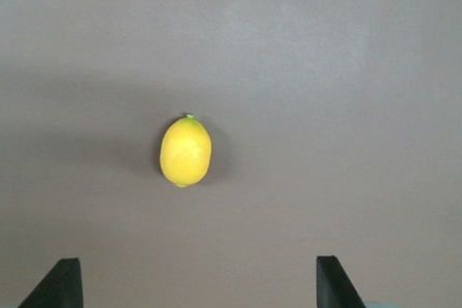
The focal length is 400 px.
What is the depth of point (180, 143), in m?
0.487
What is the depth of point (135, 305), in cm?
55.8
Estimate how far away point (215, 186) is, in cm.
54.0
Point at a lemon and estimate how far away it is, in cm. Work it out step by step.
Pixel: (186, 150)
Edge pixels: (185, 117), (185, 186)
Apparent size = 186 - 117 = 69 px
Actual size ≈ 8.7 cm
Distance from the camera = focal length * actual size / apparent size = 400 * 8.7 / 69 = 50.4 cm
